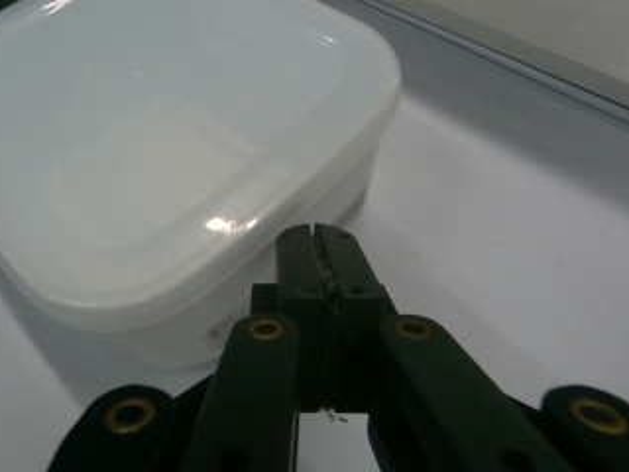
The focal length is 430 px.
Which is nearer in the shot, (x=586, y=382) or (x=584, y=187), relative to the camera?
(x=586, y=382)

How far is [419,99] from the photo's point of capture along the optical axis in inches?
7.97

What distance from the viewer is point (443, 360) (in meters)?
0.06

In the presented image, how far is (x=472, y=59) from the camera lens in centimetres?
21.6

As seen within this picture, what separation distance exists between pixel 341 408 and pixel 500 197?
0.13 meters

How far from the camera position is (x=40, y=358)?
0.14 m

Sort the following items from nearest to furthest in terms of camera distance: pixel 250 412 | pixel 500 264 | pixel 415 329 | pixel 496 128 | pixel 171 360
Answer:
pixel 250 412 < pixel 415 329 < pixel 171 360 < pixel 500 264 < pixel 496 128

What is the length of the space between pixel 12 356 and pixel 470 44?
23.9 cm

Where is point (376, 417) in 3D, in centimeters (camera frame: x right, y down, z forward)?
(1.1, 3.2, 7.5)

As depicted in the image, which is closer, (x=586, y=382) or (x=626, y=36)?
(x=586, y=382)

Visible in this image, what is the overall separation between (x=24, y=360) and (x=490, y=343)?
0.518 ft

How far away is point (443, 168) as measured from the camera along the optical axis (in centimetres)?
18.2

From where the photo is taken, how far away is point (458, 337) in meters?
0.15

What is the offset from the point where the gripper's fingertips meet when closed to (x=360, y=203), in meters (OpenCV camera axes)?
(0.019, -0.019, 0.060)

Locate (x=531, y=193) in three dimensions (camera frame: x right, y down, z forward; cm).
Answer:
(8.5, -1.7, 17.5)

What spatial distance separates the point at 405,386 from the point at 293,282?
28 millimetres

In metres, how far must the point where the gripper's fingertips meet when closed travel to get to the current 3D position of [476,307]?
0.07

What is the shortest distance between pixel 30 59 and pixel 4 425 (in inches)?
4.50

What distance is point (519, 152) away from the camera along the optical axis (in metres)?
0.19

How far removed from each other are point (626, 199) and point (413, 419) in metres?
0.16

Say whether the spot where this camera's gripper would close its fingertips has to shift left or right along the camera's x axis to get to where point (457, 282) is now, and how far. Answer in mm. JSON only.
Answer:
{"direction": "right", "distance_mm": 51}

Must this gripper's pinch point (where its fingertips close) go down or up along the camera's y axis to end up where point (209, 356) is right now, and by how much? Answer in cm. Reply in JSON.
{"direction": "down", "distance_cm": 3.1}

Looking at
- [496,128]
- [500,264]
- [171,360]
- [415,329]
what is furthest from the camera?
[496,128]

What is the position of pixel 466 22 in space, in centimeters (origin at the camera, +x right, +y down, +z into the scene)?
(7.2, -10.2, 21.0)

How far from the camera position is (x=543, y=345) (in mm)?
145

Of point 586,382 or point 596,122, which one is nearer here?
point 586,382

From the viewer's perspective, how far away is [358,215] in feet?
0.56
